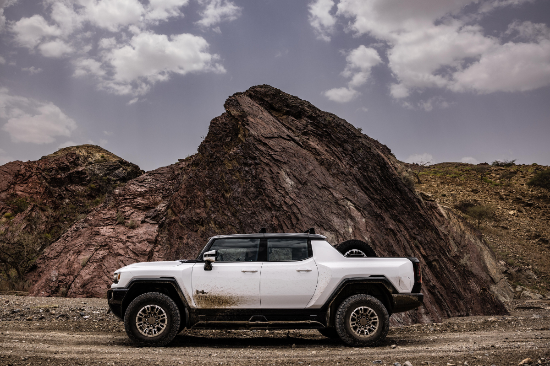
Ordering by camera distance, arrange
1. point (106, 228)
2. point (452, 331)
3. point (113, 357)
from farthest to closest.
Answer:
point (106, 228) > point (452, 331) > point (113, 357)

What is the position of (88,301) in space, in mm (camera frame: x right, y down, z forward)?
(-5726, 3655, 10438)

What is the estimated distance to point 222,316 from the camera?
18.8ft

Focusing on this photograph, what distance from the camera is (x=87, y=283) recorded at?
12047 millimetres

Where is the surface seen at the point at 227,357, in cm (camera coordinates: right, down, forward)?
(-73, 266, 517)

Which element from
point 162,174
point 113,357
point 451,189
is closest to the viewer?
point 113,357

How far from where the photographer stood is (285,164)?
38.3 feet

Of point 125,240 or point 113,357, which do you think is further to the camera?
point 125,240

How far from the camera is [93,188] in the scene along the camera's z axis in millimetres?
29188

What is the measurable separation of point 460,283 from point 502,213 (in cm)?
2162

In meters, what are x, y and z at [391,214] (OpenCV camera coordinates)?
(3.94, 1.06, 11.48)

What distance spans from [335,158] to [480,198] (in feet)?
80.7

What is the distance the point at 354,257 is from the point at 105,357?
4.22 m

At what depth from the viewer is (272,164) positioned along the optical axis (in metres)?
11.7

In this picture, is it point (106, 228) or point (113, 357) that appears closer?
point (113, 357)

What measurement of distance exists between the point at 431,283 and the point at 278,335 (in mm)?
5188

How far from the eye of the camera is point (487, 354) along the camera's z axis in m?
5.04

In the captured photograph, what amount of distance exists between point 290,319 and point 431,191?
30.1 metres

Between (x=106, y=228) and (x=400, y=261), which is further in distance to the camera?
(x=106, y=228)

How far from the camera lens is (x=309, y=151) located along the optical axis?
1258 centimetres

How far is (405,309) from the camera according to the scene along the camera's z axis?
596cm

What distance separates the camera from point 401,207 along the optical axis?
11.8 meters

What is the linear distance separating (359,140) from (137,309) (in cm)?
1015
